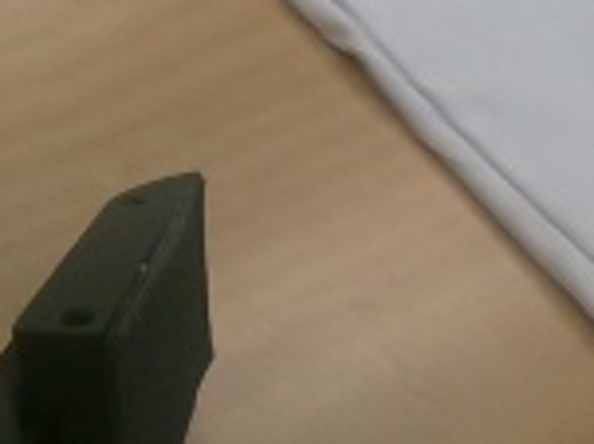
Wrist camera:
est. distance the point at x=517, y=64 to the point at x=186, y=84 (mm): 65
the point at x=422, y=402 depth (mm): 125
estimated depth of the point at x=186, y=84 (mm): 150
